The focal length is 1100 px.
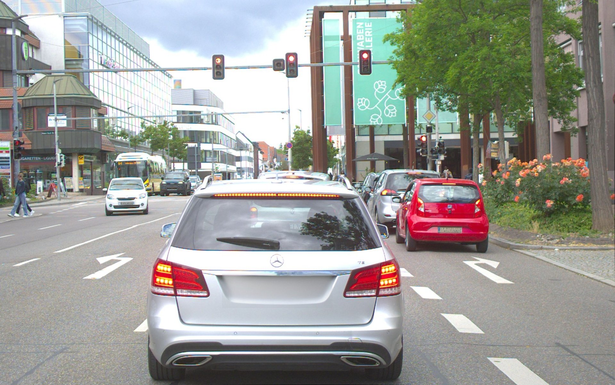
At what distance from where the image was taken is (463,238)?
21.4 m

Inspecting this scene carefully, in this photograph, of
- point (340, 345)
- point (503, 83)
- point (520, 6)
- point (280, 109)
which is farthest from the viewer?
point (280, 109)

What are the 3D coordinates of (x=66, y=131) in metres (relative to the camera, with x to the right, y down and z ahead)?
(-16.55, -3.95, 75.91)

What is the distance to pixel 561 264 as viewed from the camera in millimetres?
18998

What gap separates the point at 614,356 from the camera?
30.4ft

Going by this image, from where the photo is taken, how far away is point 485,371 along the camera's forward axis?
8.45 metres

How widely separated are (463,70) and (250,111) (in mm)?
44552

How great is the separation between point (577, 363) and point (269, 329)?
3.14 metres

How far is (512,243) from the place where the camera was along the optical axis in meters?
23.7

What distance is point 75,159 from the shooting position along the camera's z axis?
76.5 meters

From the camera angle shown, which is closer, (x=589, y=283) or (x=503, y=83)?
(x=589, y=283)

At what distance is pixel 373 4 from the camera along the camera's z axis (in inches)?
2980

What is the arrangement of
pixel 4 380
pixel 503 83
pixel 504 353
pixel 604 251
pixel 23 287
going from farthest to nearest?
pixel 503 83
pixel 604 251
pixel 23 287
pixel 504 353
pixel 4 380

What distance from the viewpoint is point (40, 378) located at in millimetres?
8170

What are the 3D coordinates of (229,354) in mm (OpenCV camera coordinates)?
(-476, 1038, 6915)

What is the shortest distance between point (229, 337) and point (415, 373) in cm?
210

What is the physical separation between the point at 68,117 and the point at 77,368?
6943 cm

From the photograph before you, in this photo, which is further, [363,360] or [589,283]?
[589,283]

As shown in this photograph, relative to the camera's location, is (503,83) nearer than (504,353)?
No

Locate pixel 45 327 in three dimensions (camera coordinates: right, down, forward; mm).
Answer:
(-2580, 1362, 10879)

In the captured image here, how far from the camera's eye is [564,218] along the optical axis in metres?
25.5

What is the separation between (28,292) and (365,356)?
7824 mm

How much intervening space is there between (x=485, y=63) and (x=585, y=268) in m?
15.2
